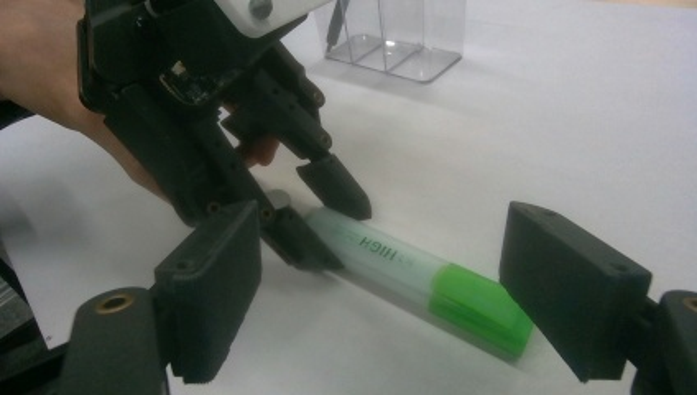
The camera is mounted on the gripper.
[request] Point <288, 130> — depth? Reply in plain English.
[reply] The estimated depth of point <288, 130> from the camera is 17.4 cm.
[request] For this image, is point <559, 219> less than 10 cm away from the camera? (yes/no)
[reply] Yes
[request] Point <470, 168> or point <186, 170>, which one's closer? Reply in plain English.
[reply] Between point <186, 170> and point <470, 168>, the one closer to the camera is point <186, 170>.
[request] Give me the range from the camera to point <276, 216>. Reply in plain English.
[reply] Along the camera's viewing axis, point <276, 216> is 15.5 cm out.
[request] Straight-line distance, point <559, 219> to point <470, 168>? Reply in plain English.
[reply] Measured point to point, point <559, 219> and point <470, 168> are 14.0 cm apart.
[request] the camera and point <106, 242> less than 40 cm apart? (yes/no)
[reply] Yes
[request] Range to point <646, 275>? Reply in plain English.
[reply] From the viewpoint of this photo, point <646, 275> is 6.3 cm away.
